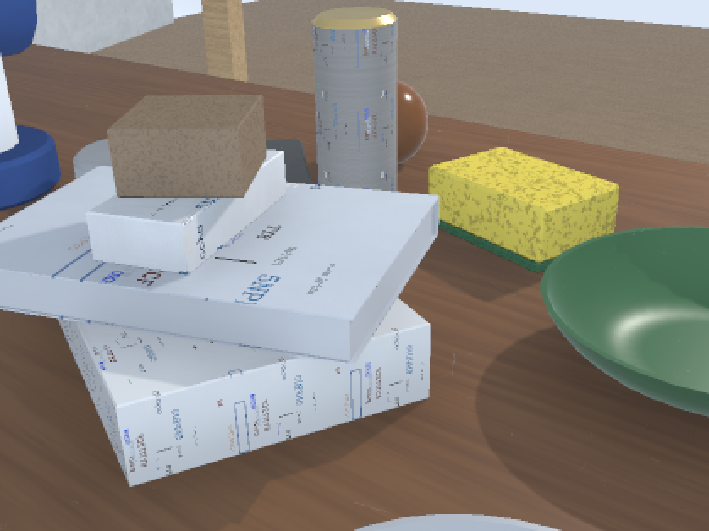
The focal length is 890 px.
estimated 3D distance, the sponge at pixel (522, 205) to the spot at (423, 347) ... 160mm
camera proximity the spot at (322, 132) vs the spot at (447, 335) ... the spot at (447, 335)
the spot at (246, 303) vs the spot at (566, 173) farther ... the spot at (566, 173)
farther-by the spot at (684, 300) vs the spot at (210, 383) ... 126mm
deeper of the sponge at pixel (522, 205) and the spot at (423, 347) ... the sponge at pixel (522, 205)
